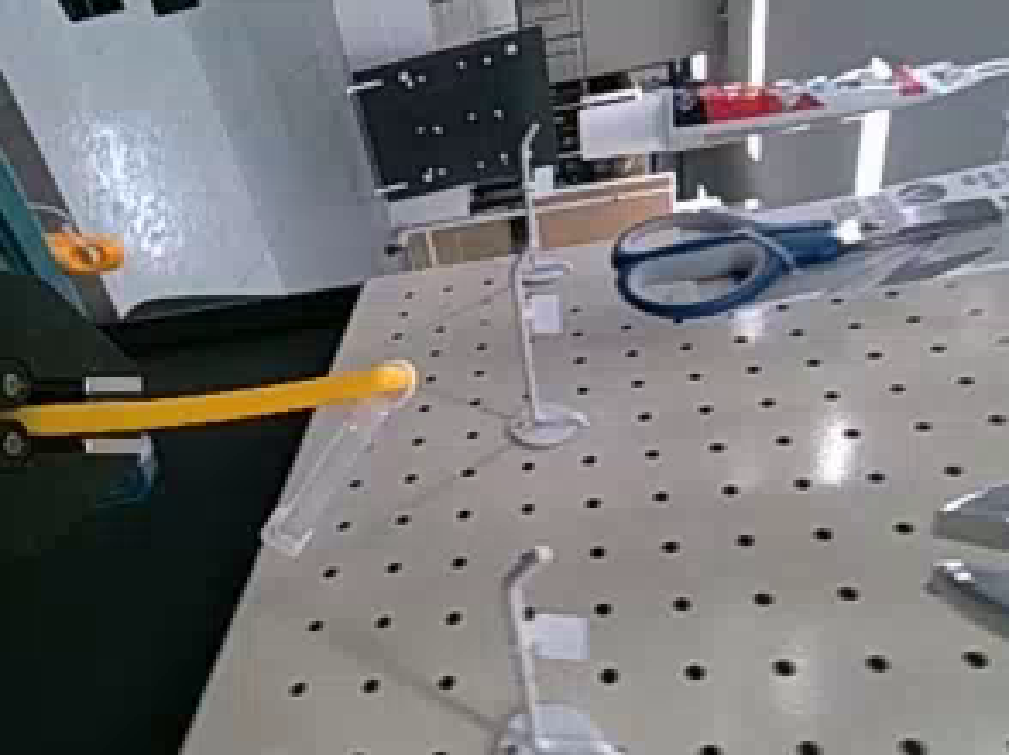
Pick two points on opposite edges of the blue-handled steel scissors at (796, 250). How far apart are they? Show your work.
Real span ≈ 14.3 cm
Endpoints: (618, 276), (1002, 221)
Span in pixels = √((1002 - 618)² + (276 - 221)²) = 388 px
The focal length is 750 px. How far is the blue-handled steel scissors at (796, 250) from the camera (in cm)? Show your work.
Distance = focal length · real span / span in pixels = 750 · 14.3 / 388 = 27.6 cm
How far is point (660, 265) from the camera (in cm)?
30.4
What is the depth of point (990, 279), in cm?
39.8
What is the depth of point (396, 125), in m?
4.549
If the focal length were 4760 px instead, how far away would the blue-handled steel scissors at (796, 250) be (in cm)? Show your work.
Distance = focal length · real span / span in pixels = 4760 · 14.3 / 388 = 175.4 cm
